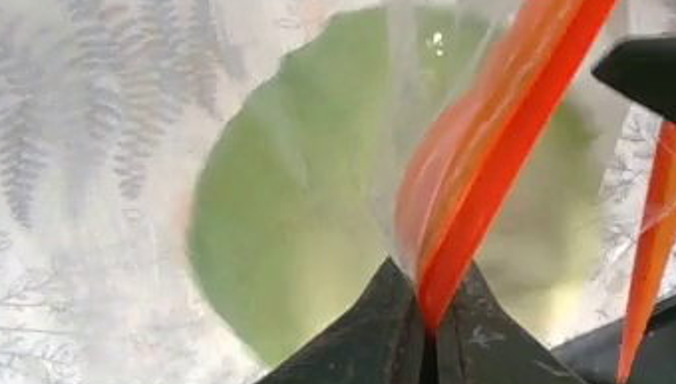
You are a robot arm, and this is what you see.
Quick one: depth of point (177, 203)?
About 13.8 inches
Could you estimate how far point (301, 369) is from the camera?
About 3.6 inches
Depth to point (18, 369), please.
About 13.3 inches
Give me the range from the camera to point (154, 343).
About 14.1 inches
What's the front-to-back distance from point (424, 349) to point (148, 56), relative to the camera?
About 9.4 inches
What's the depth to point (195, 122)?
About 13.7 inches
